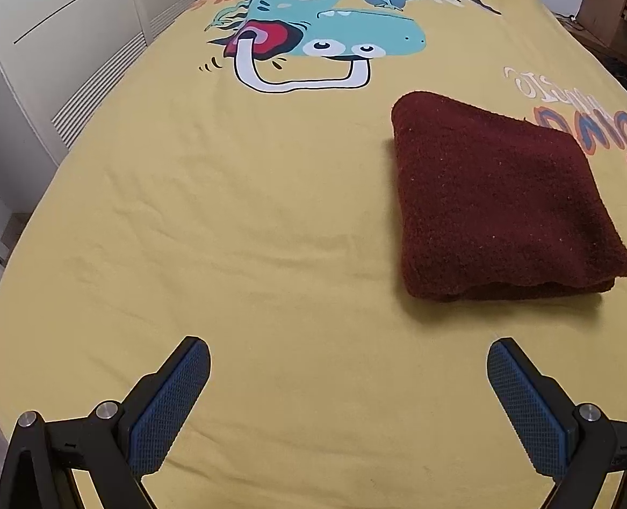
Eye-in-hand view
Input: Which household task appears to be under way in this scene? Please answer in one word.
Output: Folding
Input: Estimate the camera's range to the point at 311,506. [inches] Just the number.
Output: 8.7
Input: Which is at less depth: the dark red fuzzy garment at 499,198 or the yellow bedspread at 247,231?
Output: dark red fuzzy garment
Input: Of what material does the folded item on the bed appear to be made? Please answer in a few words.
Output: Soft, fuzzy fabric
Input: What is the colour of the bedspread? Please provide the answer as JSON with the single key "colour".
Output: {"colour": "yellow"}
